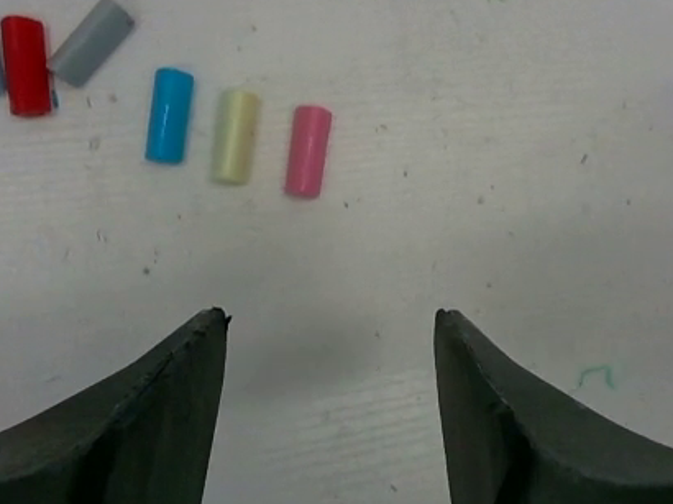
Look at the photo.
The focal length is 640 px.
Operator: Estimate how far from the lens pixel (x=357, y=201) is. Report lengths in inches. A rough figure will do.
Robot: About 9 in.
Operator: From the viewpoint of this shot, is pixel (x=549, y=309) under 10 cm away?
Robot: No.
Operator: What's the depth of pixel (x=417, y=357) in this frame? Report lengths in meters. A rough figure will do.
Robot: About 0.23 m.
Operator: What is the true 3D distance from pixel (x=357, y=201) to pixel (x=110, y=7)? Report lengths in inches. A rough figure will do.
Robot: About 4 in.
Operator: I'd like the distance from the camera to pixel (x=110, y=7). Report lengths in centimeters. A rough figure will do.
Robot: About 20 cm.
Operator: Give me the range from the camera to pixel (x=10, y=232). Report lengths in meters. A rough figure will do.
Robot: About 0.21 m.
